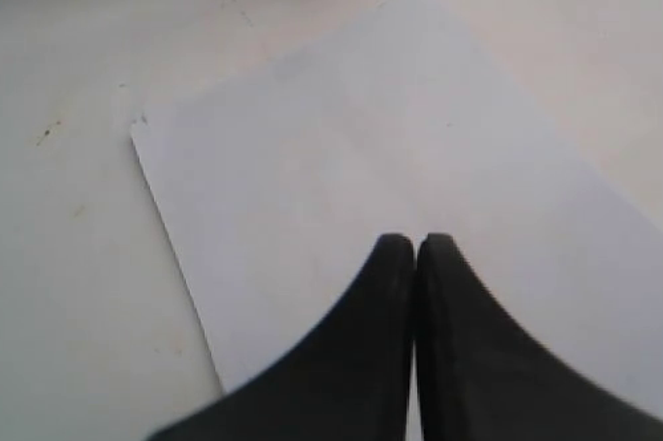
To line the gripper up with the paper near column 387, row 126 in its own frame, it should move 0.9 cm to the left and 6.1 cm down.
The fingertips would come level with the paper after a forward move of 27.3 cm.
